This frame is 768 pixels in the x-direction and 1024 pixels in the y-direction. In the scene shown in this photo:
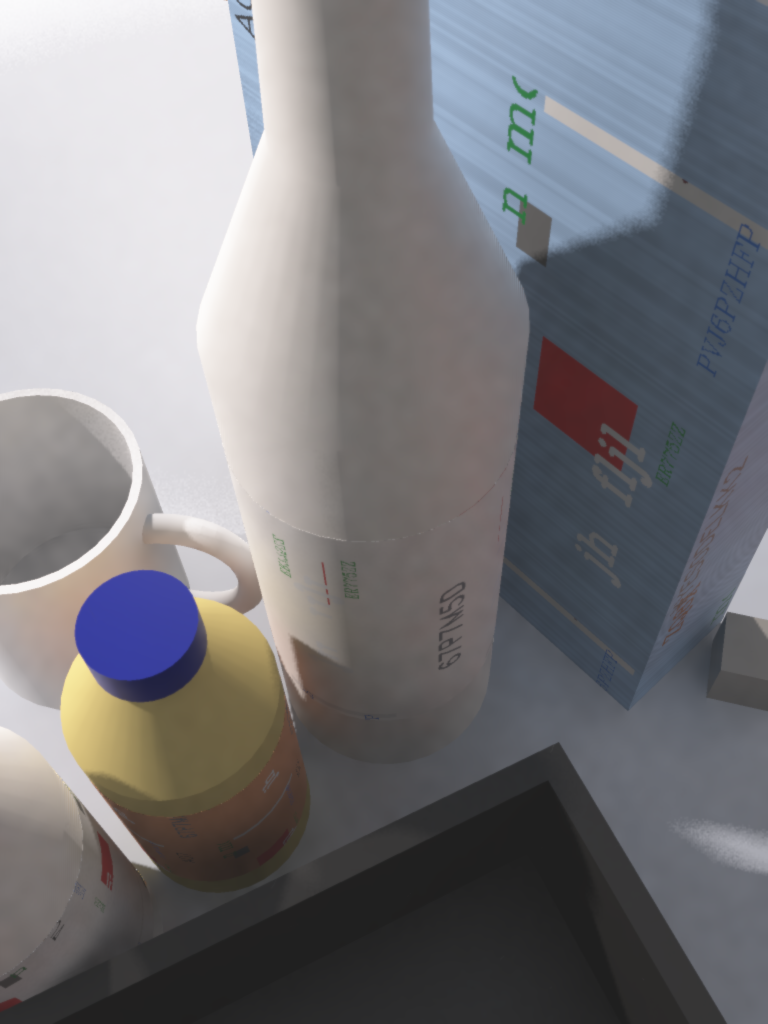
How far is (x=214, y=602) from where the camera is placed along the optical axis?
31.0 centimetres

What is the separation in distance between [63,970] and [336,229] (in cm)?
20.0

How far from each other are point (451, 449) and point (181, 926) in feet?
0.482

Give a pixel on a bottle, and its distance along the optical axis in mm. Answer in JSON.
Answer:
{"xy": [186, 731], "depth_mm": 274}

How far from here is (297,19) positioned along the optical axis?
172mm

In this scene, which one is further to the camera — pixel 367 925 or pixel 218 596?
pixel 218 596

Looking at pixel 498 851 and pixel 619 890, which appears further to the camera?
pixel 498 851

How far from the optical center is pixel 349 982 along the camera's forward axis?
341 millimetres

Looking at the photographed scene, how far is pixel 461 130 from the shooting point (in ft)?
0.865

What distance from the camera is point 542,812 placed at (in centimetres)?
32.1

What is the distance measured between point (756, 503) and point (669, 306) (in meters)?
0.095

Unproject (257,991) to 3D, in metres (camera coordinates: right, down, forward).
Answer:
(-0.040, 0.151, 0.340)

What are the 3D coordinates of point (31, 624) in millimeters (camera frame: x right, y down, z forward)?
(-111, 35, 341)

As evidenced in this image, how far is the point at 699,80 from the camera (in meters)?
0.201

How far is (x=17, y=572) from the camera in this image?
0.426 m

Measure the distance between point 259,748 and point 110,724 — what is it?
0.040m

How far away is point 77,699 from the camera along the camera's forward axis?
11.18 inches

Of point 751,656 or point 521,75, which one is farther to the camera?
point 751,656
